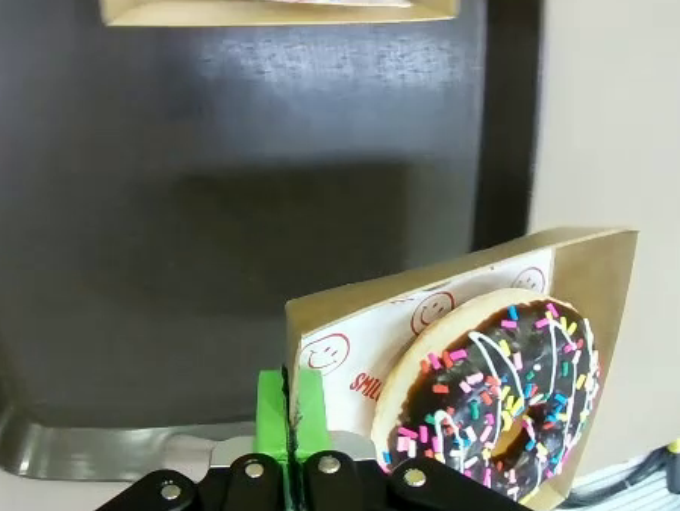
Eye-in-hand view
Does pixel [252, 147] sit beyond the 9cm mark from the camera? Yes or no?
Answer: Yes
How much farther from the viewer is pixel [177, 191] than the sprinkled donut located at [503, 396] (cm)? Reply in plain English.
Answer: 6.8cm, approximately.
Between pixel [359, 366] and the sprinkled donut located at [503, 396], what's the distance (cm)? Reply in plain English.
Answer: ~4.8cm
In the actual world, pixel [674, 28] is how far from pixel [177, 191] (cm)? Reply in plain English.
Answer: Somewhere around 30.2cm.
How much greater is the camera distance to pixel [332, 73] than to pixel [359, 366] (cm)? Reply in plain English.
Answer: By about 6.4cm.
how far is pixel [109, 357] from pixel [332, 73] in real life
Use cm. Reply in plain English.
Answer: Just about 17.6cm.
